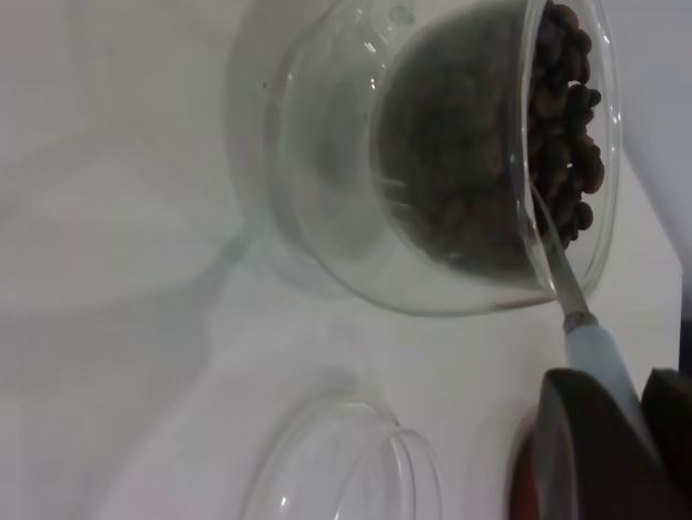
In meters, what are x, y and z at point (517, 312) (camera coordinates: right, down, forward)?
(0.090, 0.027, 0.355)

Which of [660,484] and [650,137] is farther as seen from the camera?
[650,137]

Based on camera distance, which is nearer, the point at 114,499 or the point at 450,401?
the point at 114,499

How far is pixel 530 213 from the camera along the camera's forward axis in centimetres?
15.6

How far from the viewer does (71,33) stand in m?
0.14

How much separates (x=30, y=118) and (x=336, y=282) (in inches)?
4.31

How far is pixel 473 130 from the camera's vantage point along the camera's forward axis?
0.16 m

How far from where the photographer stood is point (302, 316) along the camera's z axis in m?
0.21

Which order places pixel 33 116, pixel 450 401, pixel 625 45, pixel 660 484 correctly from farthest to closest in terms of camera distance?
pixel 625 45 → pixel 450 401 → pixel 33 116 → pixel 660 484

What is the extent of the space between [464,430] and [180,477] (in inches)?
6.45

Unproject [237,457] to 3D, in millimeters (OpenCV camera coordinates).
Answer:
(-29, 54, 186)

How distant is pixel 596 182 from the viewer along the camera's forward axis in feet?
0.66

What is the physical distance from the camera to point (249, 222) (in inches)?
7.43

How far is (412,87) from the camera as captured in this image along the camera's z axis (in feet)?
0.58

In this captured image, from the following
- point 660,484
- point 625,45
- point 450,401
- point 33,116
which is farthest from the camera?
point 625,45

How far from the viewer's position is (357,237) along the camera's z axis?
0.23 m

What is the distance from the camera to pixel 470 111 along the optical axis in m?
0.16

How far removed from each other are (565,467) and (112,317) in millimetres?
102

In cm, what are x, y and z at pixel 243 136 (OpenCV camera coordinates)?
(-2.8, -3.4, 18.6)

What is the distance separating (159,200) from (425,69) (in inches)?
2.91

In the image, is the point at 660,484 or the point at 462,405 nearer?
the point at 660,484

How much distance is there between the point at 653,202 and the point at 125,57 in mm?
619
